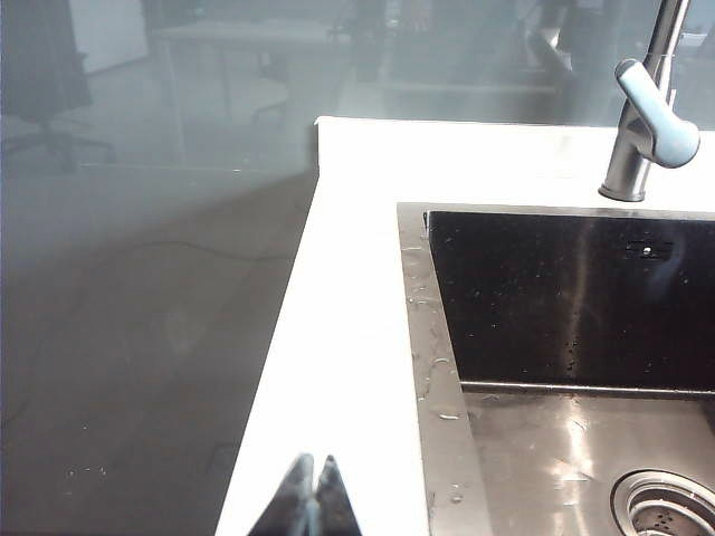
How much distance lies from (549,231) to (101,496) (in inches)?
33.27

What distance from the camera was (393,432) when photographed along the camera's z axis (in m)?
0.227

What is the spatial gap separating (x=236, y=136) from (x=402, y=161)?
19.8cm

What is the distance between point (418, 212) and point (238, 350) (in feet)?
1.291

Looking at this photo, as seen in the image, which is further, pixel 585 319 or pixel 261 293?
pixel 261 293

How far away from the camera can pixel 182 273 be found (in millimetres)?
674

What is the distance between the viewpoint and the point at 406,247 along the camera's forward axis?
1.300 ft

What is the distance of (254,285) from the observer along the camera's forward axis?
2.242 feet

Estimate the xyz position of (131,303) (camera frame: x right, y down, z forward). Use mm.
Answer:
(-321, 46, 694)

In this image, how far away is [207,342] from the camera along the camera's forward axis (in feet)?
2.379

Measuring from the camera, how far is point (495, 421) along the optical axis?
0.521 metres

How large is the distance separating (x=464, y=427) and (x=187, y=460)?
733mm

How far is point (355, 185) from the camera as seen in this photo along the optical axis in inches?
21.71

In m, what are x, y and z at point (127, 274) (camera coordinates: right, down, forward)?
(-0.317, 0.006, 0.674)

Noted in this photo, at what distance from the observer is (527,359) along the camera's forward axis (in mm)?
539

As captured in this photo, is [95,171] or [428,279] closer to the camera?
[428,279]

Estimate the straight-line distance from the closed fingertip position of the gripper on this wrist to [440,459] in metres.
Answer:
0.130

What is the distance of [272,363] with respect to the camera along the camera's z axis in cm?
27.0

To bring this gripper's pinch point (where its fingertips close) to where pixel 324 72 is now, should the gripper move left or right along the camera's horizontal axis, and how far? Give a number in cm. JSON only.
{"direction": "left", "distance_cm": 3.8}

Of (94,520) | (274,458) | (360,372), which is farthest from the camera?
(94,520)

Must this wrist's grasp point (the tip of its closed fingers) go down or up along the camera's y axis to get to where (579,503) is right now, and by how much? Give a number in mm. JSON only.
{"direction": "down", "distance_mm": 165}

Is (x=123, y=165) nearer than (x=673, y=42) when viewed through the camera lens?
No

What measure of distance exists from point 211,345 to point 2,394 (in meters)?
0.337

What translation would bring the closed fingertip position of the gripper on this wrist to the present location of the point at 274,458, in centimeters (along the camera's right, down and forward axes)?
(-3.0, 4.2, 11.9)

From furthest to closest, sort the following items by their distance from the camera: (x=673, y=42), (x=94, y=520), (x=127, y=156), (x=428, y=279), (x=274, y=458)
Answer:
(x=94, y=520) > (x=127, y=156) > (x=673, y=42) > (x=428, y=279) > (x=274, y=458)

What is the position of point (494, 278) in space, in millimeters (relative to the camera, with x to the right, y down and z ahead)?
(125, 9, 496)

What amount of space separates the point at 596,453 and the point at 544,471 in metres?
0.061
